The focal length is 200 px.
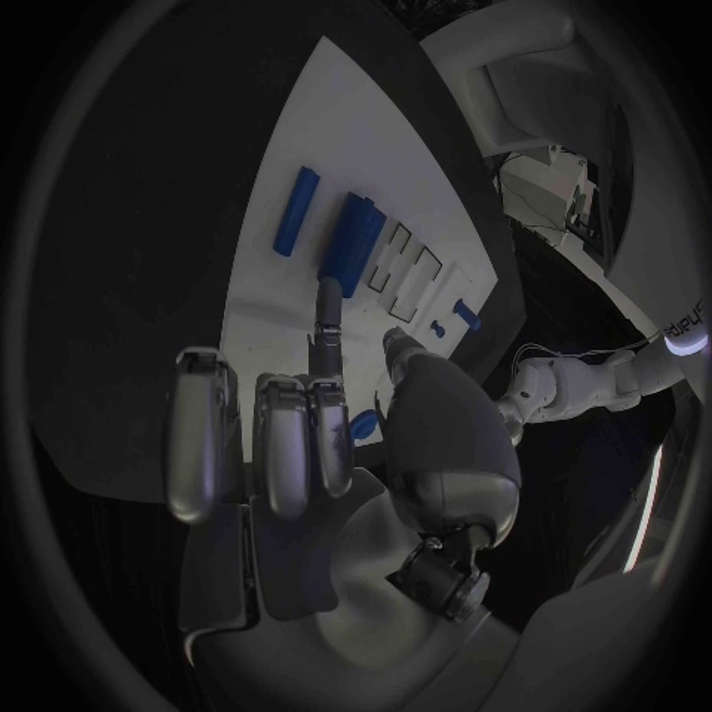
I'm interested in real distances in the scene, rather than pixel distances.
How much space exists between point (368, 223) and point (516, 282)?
18.02 inches

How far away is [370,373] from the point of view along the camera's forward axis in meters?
0.281

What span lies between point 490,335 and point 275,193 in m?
0.525

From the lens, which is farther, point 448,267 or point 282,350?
point 448,267

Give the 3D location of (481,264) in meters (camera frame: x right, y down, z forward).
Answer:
(0.204, -0.115, 0.263)

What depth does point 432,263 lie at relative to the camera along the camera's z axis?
0.193 meters

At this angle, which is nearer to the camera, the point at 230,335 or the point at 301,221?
the point at 301,221

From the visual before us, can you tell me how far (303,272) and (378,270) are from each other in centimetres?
7.0

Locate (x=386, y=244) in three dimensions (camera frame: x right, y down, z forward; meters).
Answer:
(0.033, -0.083, 0.172)

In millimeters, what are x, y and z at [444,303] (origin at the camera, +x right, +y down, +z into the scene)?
(131, -59, 260)

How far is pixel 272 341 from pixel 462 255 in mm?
249

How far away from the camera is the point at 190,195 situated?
9.2cm

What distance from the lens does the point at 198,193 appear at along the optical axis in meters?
0.094

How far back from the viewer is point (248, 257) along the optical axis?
133 mm

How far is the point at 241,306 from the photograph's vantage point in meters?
0.152

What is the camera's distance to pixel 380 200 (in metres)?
0.153

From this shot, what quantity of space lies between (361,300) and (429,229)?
98mm

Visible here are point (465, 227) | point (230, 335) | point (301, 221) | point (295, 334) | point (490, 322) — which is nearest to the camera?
point (301, 221)

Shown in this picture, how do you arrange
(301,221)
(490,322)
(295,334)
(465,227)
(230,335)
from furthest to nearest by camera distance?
1. (490,322)
2. (465,227)
3. (295,334)
4. (230,335)
5. (301,221)

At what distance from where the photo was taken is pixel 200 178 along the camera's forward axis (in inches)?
3.56

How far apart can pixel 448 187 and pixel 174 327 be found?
0.287 metres

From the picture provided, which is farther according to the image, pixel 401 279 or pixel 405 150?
pixel 401 279

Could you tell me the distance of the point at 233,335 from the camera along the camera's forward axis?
0.150m
